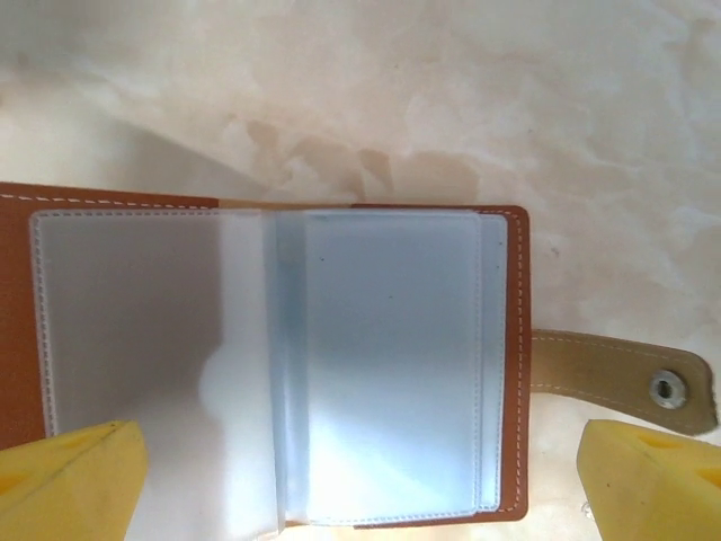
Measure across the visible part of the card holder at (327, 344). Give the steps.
Real size ≈ 12.9 cm
Opposite edges: (43, 373), (504, 373)
Apparent size = 504 − 43 = 461 px
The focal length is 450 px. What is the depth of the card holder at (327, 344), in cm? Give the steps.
Depth = focal length × real size / apparent size = 450 × 12.9 / 461 = 12.6 cm
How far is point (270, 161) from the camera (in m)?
0.139
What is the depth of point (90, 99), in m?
0.133
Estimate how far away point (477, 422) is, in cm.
14.0
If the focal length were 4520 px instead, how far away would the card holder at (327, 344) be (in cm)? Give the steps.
Depth = focal length × real size / apparent size = 4520 × 12.9 / 461 = 126.5 cm
